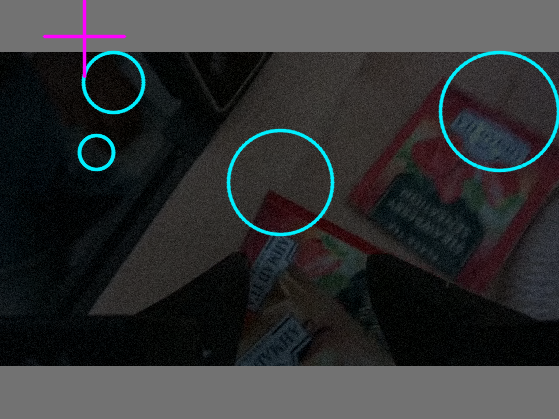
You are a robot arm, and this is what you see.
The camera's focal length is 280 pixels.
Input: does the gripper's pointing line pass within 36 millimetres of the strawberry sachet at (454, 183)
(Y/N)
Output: N
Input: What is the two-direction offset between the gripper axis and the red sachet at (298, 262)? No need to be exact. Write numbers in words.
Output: four millimetres left, three millimetres down
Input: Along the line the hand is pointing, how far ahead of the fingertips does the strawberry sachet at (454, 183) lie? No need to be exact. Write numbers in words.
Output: eighteen millimetres
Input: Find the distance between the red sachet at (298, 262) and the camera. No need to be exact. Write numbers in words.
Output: one hundred eleven millimetres
